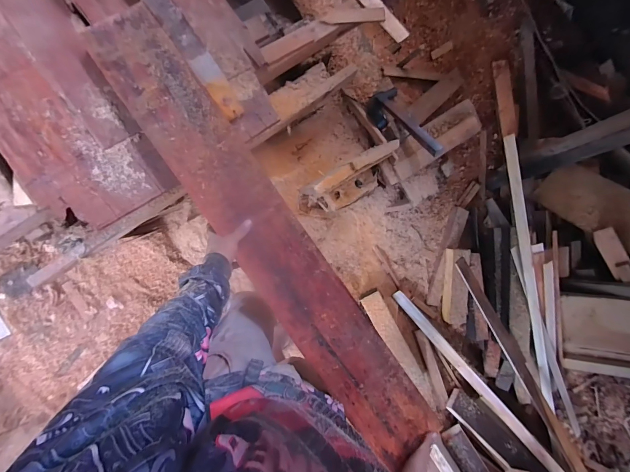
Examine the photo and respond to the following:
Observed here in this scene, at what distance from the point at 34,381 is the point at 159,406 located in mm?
1328

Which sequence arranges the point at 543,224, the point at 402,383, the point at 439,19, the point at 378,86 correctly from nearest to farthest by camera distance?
the point at 402,383
the point at 378,86
the point at 543,224
the point at 439,19

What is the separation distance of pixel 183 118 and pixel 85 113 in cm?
23.2

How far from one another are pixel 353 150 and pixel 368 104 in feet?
0.50

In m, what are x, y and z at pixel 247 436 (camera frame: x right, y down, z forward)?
(-0.061, 0.185, 0.297)

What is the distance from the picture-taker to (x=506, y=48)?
1.35m

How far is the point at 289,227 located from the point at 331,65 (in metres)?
0.64

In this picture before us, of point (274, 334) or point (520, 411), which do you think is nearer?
point (274, 334)

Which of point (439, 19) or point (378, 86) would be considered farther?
point (439, 19)

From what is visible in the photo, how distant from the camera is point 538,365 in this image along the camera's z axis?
4.141 ft

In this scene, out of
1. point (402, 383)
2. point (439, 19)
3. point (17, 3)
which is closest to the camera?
point (402, 383)

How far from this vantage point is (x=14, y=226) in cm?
72.8

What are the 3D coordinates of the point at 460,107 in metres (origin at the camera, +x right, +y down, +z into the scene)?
(0.500, -0.442, 1.042)

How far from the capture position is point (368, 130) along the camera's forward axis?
1031mm

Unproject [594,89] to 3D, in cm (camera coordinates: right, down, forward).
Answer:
(114.4, -59.9, 121.1)

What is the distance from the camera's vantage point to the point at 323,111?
106.2cm

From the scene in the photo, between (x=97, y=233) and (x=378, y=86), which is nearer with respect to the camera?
(x=97, y=233)

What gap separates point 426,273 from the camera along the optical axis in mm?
1366

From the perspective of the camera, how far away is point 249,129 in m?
0.76

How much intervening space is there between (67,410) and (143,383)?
60 millimetres

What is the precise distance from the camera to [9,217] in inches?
28.70

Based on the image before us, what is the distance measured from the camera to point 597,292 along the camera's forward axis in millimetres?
1198

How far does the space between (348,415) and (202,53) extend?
2.735ft
